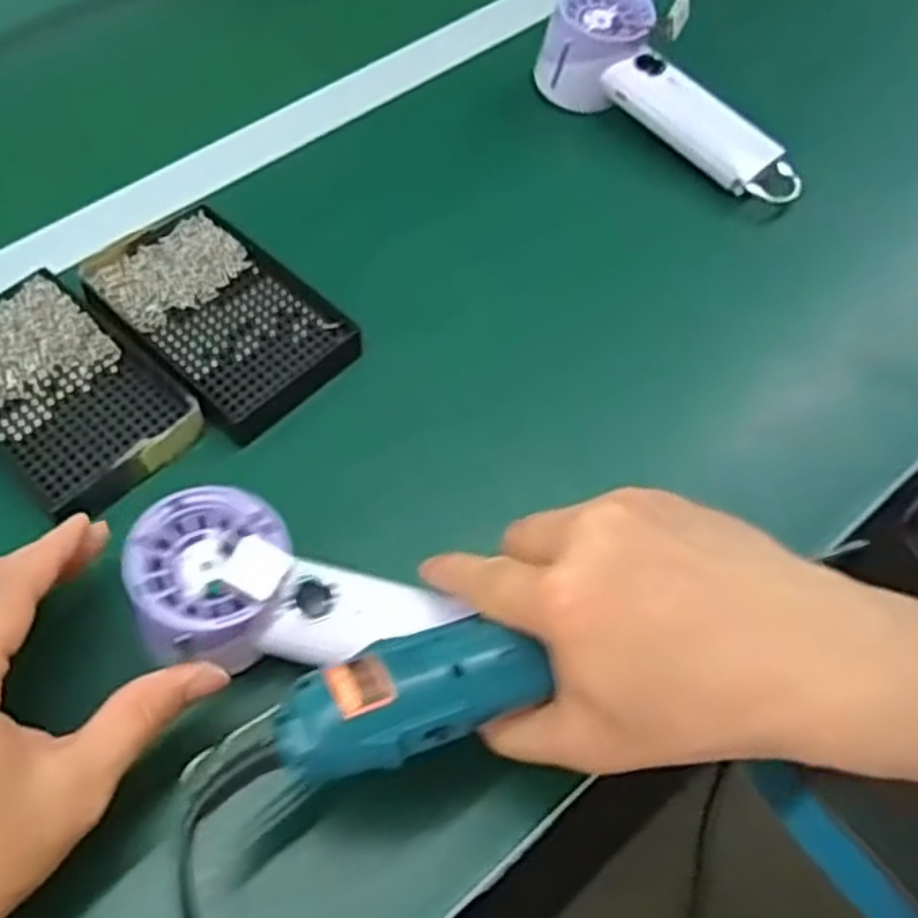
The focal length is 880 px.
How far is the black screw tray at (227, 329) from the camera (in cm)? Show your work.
Opposite edges: (148, 232), (308, 399)
Actual size ≈ 12.8 cm
Size in the image = √((308 - 148)² + (399 - 232)²) = 231 px
Depth = focal length × actual size / size in the image = 880 × 12.8 / 231 = 48.8 cm
